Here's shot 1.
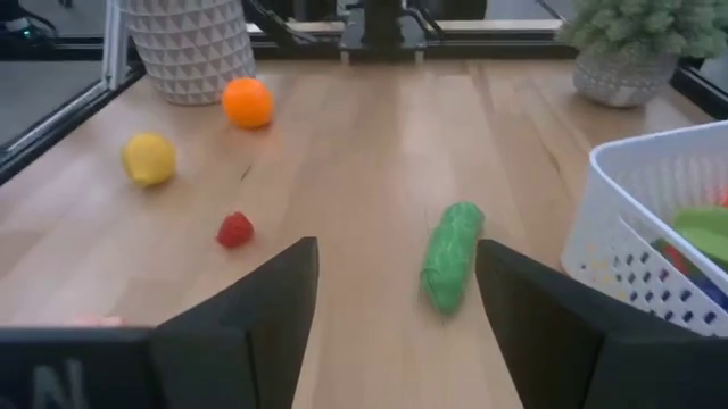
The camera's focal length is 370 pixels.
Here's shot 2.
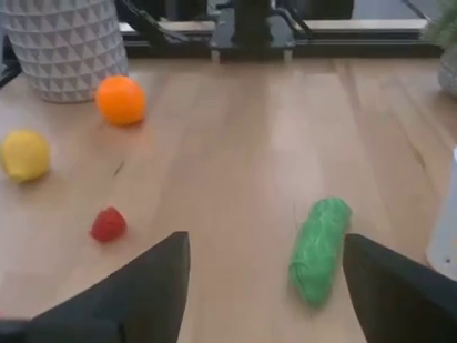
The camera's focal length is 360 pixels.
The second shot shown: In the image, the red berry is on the left.
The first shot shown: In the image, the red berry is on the left.
